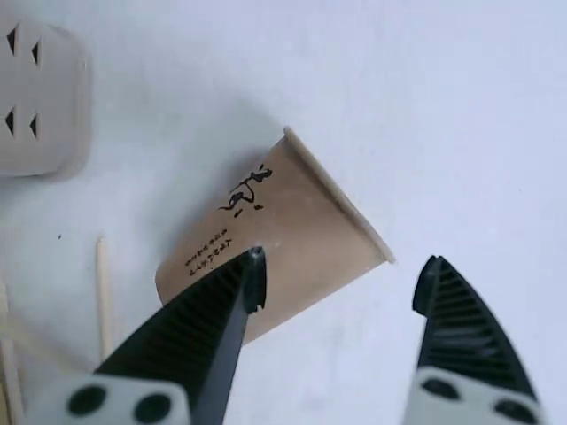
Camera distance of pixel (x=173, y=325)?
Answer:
3.8 inches
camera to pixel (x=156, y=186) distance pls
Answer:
8.4 inches
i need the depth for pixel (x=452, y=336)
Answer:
3.6 inches
